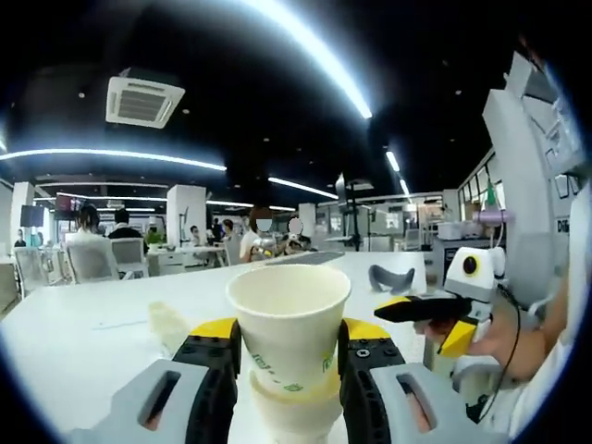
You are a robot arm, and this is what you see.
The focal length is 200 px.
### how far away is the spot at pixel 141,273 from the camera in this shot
Roughly 1486 mm.

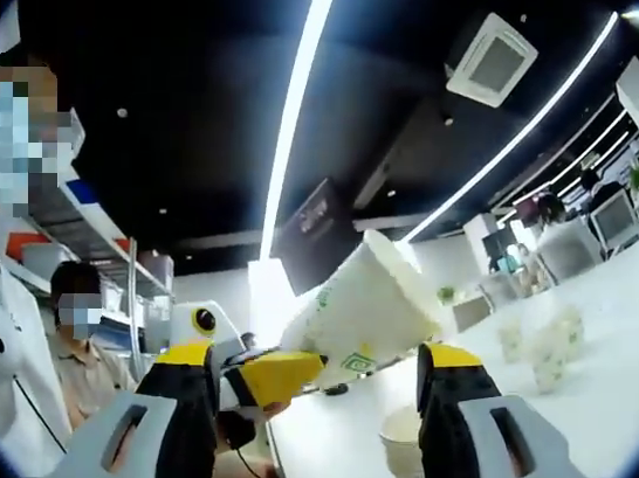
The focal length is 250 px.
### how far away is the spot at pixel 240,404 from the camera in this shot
Roughly 118 mm.

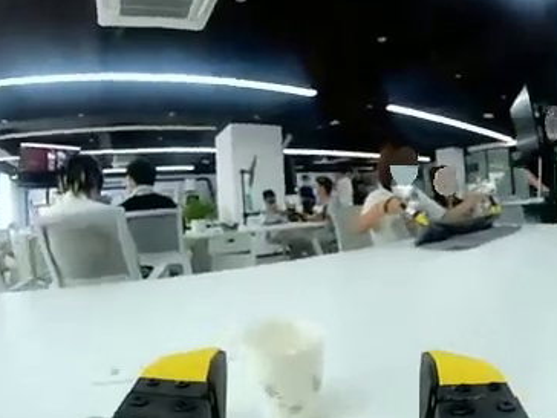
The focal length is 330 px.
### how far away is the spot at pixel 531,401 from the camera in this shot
Roughly 180 mm.

